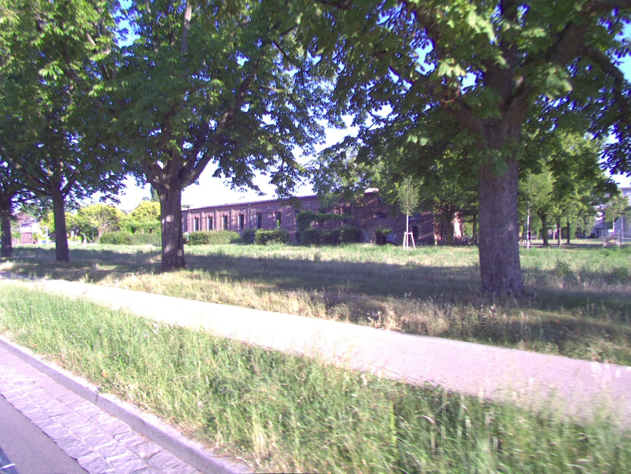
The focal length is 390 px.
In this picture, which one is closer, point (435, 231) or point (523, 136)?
point (523, 136)

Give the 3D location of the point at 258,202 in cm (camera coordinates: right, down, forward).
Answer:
(-936, -546, 6333)

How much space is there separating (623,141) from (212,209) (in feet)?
220

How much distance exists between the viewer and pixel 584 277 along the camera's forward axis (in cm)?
935

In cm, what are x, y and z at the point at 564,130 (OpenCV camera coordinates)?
(565, -235, 942)

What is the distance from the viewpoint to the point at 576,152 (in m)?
9.41

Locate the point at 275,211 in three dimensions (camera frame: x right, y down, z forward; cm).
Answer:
(-652, -383, 6208)

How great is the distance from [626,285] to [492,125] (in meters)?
4.30

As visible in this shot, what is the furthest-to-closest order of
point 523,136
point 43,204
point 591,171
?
point 43,204
point 591,171
point 523,136

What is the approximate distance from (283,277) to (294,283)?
87cm

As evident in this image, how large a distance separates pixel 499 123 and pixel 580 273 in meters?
5.14

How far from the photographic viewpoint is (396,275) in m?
10.2

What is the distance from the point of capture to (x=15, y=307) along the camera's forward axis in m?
6.84

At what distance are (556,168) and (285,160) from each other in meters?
10.8

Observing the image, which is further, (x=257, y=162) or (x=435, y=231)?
(x=435, y=231)

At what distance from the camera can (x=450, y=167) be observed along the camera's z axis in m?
11.5

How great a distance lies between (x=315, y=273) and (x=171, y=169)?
20.0ft

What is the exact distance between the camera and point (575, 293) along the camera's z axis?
20.7 ft

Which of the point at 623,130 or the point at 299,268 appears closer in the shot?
the point at 623,130

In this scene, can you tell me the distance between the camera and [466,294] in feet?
22.2

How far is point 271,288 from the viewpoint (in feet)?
26.9

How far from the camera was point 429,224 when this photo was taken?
154ft

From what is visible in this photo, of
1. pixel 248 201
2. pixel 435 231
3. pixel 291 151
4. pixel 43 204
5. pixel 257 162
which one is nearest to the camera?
pixel 291 151
